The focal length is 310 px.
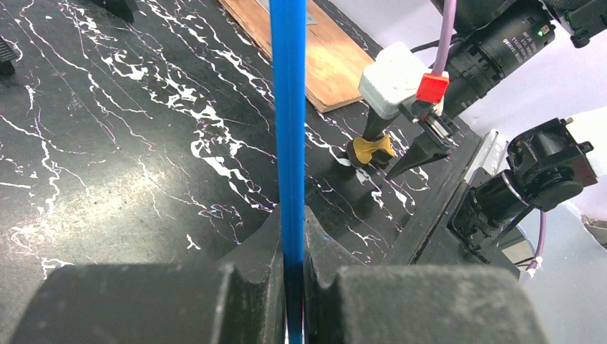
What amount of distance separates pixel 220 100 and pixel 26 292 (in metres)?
0.24

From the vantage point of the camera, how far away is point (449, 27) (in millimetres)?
217

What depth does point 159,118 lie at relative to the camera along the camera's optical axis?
303mm

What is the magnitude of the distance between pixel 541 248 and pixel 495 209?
0.398ft

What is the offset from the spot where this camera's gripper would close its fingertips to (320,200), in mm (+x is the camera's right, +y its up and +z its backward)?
(27, -10, -188)

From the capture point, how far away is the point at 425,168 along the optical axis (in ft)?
1.55

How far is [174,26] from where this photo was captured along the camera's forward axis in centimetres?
39.7

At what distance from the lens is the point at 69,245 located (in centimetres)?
20.9

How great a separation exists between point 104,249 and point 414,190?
1.193 ft

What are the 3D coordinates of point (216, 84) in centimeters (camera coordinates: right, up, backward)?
(-9.7, 10.7, -36.9)

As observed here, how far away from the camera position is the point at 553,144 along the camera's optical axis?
1.181 ft

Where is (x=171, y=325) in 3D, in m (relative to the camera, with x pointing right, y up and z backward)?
(-0.012, -0.014, -0.029)

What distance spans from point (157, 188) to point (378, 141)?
0.863ft

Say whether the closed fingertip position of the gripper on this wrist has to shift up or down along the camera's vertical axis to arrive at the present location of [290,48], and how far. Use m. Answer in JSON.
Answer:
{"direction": "up", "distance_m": 0.037}

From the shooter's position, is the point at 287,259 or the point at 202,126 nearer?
the point at 287,259

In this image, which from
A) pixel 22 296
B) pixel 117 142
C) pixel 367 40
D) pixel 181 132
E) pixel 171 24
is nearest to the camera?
pixel 22 296

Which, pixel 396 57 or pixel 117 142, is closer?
pixel 396 57

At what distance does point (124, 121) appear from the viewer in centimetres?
28.5

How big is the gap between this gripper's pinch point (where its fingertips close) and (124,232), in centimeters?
15.3

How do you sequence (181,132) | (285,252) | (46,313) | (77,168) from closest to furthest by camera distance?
(46,313) → (285,252) → (77,168) → (181,132)

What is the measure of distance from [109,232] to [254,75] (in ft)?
0.88

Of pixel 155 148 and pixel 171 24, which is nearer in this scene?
pixel 155 148

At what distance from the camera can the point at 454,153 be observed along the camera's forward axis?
1.793ft

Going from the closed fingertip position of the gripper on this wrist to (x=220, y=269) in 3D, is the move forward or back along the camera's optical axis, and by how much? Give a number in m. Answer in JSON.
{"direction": "back", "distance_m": 0.116}

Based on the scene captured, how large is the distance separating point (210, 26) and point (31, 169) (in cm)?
30.1

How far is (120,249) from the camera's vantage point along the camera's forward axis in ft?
0.73

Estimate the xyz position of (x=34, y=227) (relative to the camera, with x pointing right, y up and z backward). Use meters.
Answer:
(-0.178, -0.035, -0.206)
